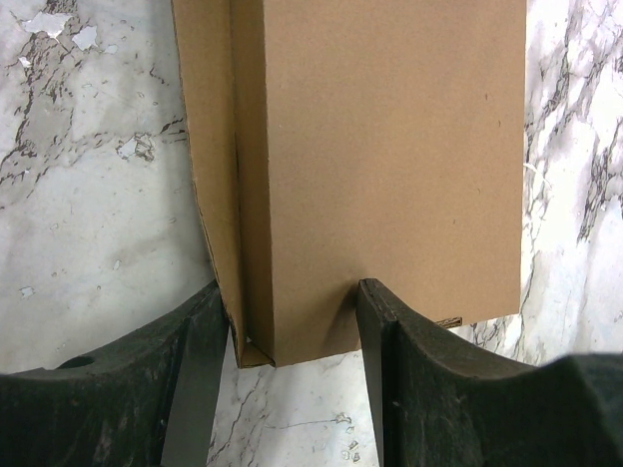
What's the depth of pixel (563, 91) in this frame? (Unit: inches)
9.7 in

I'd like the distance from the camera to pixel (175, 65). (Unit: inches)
5.7 in

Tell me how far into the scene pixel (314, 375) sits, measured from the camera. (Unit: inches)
7.1 in

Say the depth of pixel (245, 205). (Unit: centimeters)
14.3 cm

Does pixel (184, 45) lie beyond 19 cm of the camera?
no

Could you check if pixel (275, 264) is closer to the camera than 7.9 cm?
no

